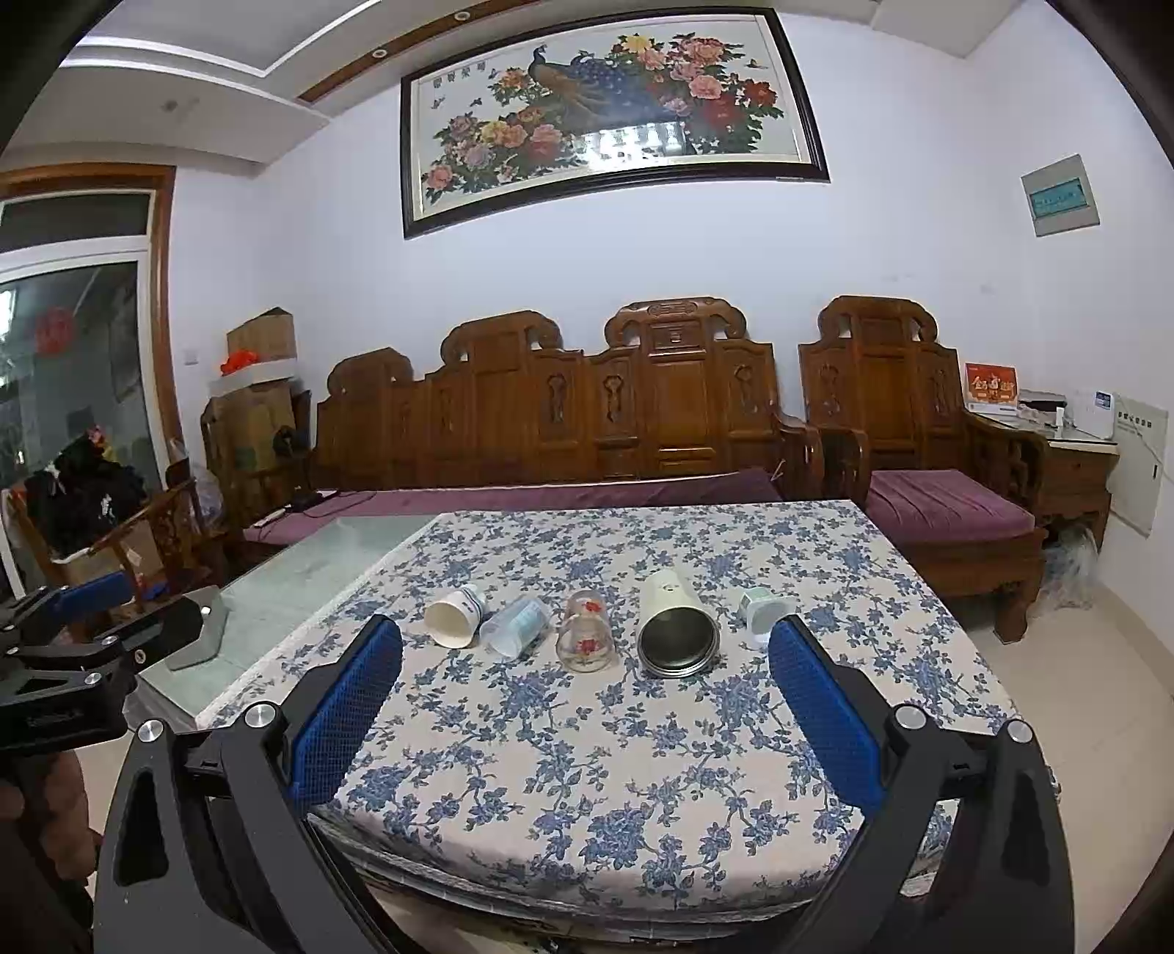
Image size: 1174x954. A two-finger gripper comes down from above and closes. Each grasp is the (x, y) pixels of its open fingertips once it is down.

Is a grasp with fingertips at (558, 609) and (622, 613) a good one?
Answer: Yes

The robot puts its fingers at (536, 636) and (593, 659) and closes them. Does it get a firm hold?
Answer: No

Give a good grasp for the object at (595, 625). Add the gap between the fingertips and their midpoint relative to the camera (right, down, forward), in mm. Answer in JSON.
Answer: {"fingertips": [[553, 625], [622, 625]], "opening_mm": 87, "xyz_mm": [3, 161, 541]}

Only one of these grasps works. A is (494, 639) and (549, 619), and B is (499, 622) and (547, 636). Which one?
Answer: B

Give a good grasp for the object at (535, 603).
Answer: [[478, 638], [533, 649]]

